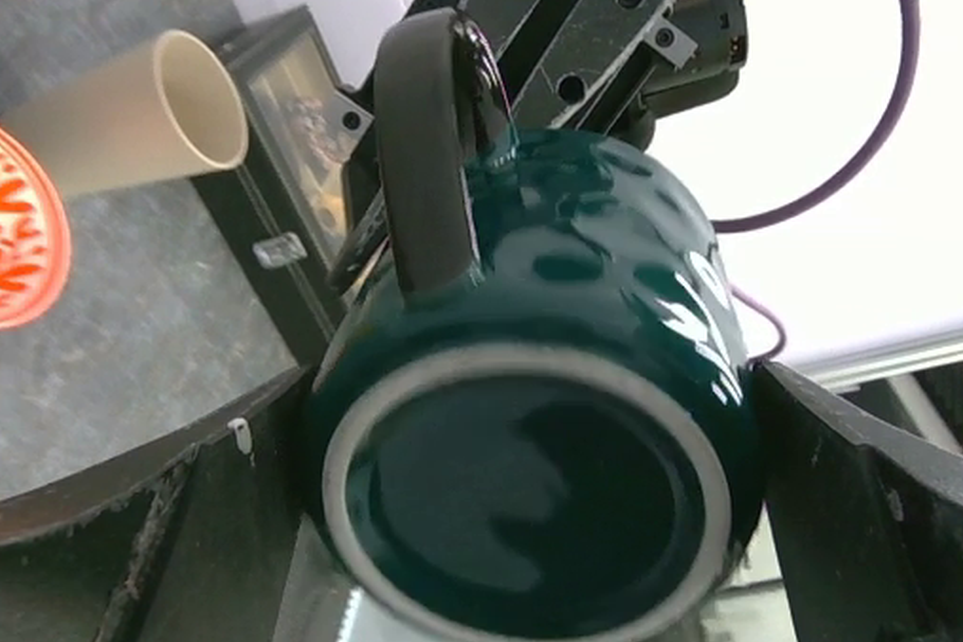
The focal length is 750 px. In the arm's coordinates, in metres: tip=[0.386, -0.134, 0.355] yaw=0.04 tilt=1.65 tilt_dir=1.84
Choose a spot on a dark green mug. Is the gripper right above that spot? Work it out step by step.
Dark green mug: at (529, 440)
Where the gripper would land: left of the image
Offset right in the image ≈ -0.013 m (measured parallel to the ground, though from here the point appears right of the landing spot)
Offset up in the image ≈ -0.030 m
Image right, in the arm's axes = (cos(yaw), sin(yaw)) = (cos(0.04), sin(0.04)) = (0.999, 0.040)
Image up, in the arm's axes = (-sin(yaw), cos(yaw)) = (-0.040, 0.999)
Move = offset right · image right + offset up · image up = -0.013 · (0.999, 0.040) + (-0.030) · (-0.040, 0.999) = (-0.012, -0.030) m
New position = tip + move = (0.386, -0.134) + (-0.012, -0.030) = (0.374, -0.164) m
Distance to move = √((-0.012)² + (-0.030)²) = 0.032 m
Lined up (within 0.02 m)? 0.032 ≥ 0.02, so no
